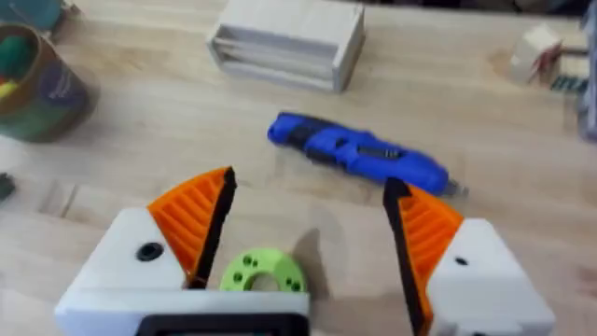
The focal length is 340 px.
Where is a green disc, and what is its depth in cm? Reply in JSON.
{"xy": [263, 270], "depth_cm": 34.3}
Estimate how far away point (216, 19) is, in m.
0.54
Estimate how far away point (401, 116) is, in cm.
41.9
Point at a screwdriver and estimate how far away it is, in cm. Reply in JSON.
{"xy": [359, 156], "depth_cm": 35.9}
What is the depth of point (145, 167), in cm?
43.5
